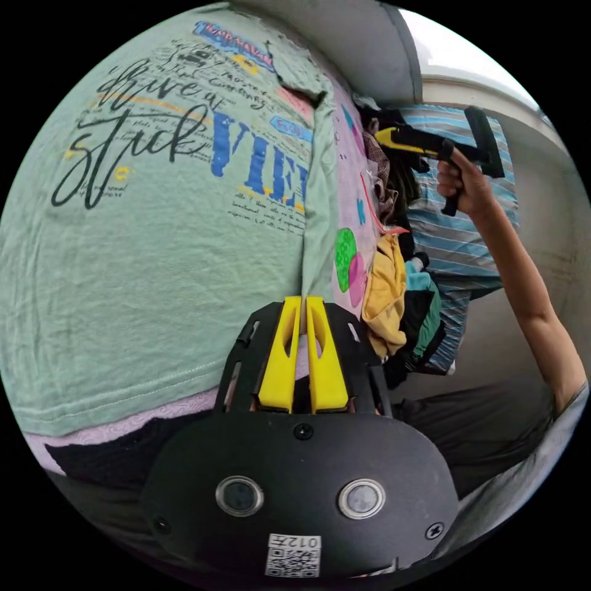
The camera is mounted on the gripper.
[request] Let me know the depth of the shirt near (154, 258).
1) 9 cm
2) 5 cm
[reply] 1
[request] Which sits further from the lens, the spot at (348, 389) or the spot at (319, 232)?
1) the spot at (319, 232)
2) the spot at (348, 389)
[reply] 1
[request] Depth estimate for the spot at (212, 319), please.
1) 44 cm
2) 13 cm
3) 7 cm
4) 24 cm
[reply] 2
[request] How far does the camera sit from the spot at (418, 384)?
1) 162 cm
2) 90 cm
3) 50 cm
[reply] 1
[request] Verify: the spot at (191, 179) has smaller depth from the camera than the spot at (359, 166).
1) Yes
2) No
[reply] 1
